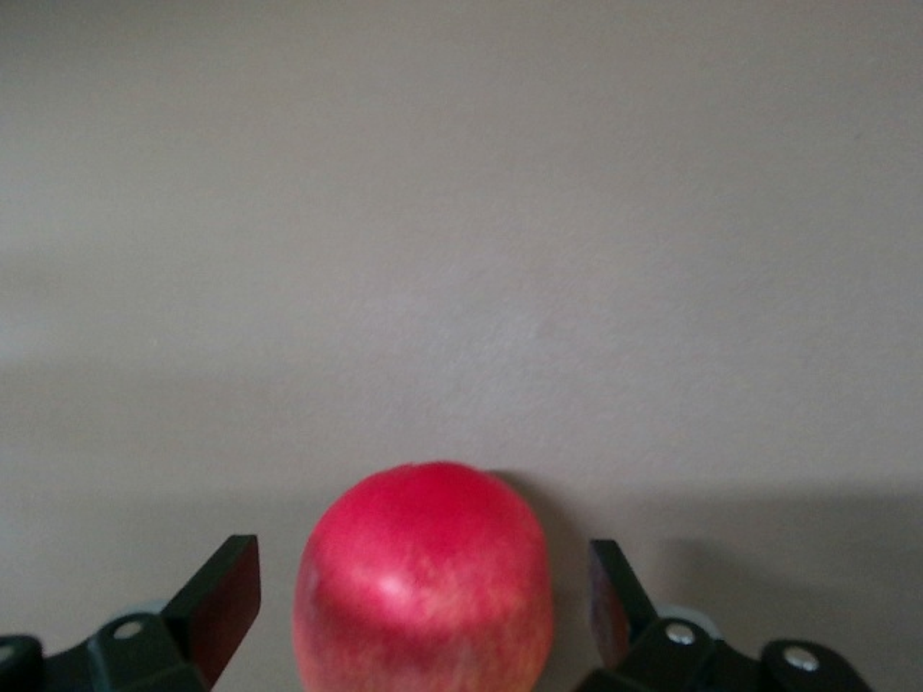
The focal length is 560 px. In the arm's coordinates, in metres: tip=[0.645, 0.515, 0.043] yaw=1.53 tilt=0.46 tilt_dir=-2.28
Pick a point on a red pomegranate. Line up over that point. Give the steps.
Red pomegranate: pixel (424, 584)
Where the gripper would land: (428, 551)
Gap right in the image ≈ 0.011 m
Gap up in the image ≈ -0.003 m
Image right, in the arm's axes = (cos(yaw), sin(yaw)) = (cos(1.53), sin(1.53)) = (0.041, 0.999)
Image up, in the arm's axes = (-sin(yaw), cos(yaw)) = (-0.999, 0.041)
Move = gap right * image right + gap up * image up = 0.011 * (0.041, 0.999) + (-0.003) * (-0.999, 0.041) = (0.003, 0.011) m
New position = tip + move = (0.645, 0.515) + (0.003, 0.011) = (0.648, 0.526) m
Length of the move = sqrt(0.003^2 + 0.011^2) = 0.011 m
Lined up to begin with (within 0.02 m)? 0.011 < 0.02, so yes
